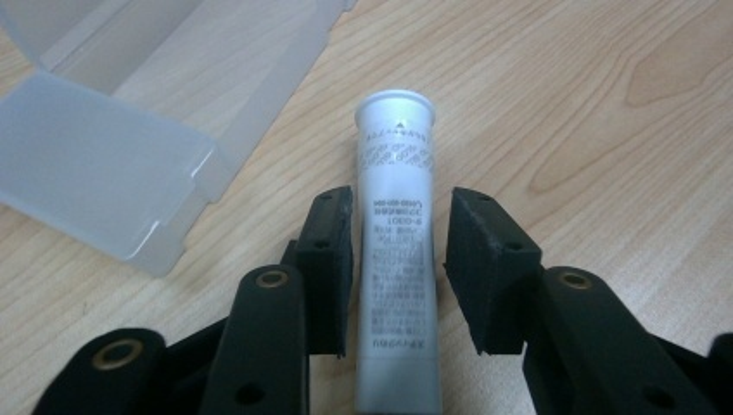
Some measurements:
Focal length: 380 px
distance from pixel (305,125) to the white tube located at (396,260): 7.6 cm
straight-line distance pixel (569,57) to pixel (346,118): 9.9 cm
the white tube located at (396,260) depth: 9.1 cm
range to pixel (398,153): 10.1 cm
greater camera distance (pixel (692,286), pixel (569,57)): Pixel (569,57)
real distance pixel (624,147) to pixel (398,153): 9.5 cm
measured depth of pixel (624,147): 13.8 cm
